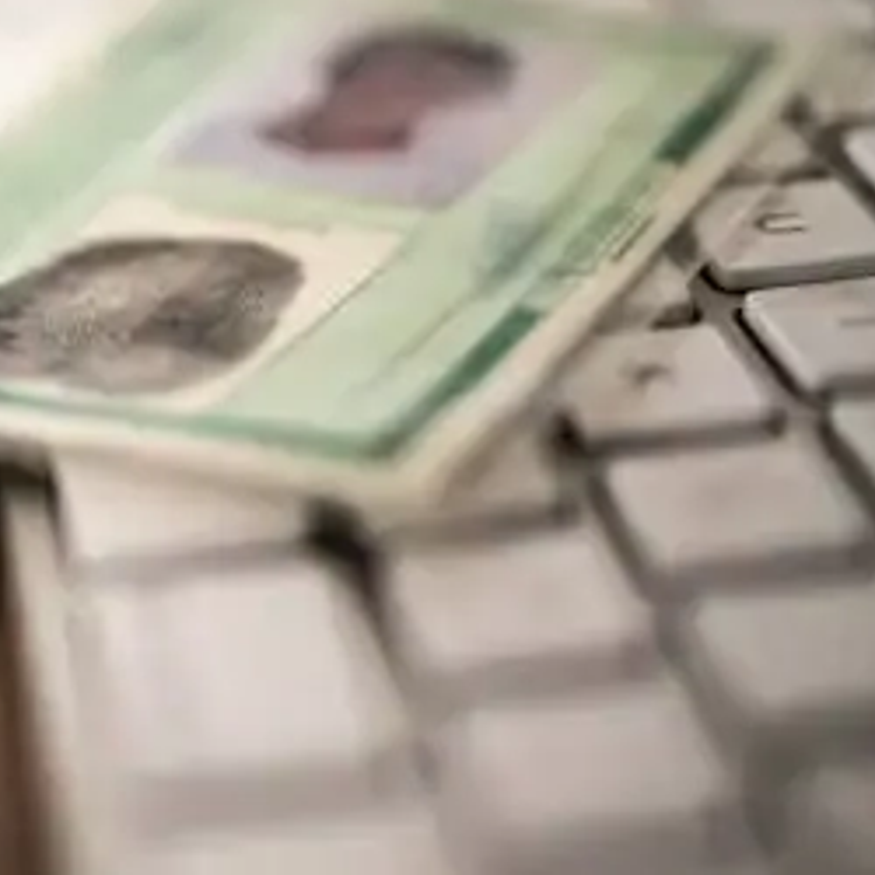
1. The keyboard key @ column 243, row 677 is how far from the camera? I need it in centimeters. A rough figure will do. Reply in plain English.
The z-distance from the camera to the keyboard key @ column 243, row 677 is 26 centimeters.
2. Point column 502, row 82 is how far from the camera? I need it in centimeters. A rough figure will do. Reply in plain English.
The z-distance from the camera to point column 502, row 82 is 34 centimeters.
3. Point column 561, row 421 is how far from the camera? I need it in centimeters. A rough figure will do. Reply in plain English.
The z-distance from the camera to point column 561, row 421 is 28 centimeters.
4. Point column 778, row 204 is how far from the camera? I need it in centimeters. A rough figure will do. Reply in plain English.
The z-distance from the camera to point column 778, row 204 is 31 centimeters.
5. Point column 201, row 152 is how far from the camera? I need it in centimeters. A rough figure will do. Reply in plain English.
The z-distance from the camera to point column 201, row 152 is 33 centimeters.
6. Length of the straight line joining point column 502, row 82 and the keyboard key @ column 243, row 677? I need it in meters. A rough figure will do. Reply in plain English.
The real-world distance between point column 502, row 82 and the keyboard key @ column 243, row 677 is approximately 0.09 meters.
